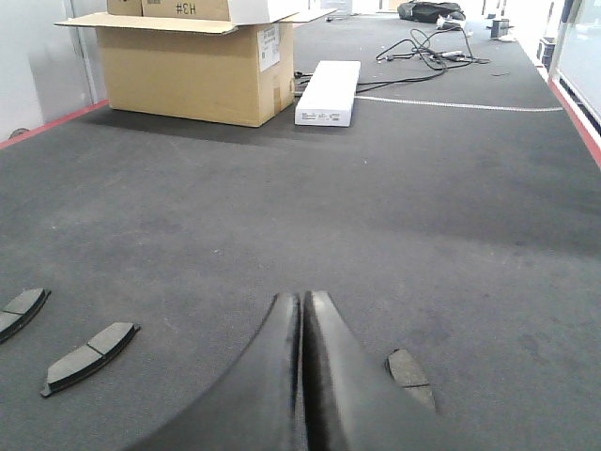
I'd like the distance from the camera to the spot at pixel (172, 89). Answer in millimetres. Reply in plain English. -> The spot at pixel (172, 89) is at a depth of 1188 mm.
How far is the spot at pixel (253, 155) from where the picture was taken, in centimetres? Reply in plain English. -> The spot at pixel (253, 155) is at a depth of 100 cm.
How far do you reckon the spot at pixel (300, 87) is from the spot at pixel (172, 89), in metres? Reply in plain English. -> Going straight from the spot at pixel (300, 87) to the spot at pixel (172, 89) covers 0.41 m.
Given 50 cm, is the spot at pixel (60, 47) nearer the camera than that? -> No
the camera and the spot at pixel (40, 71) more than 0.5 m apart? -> Yes
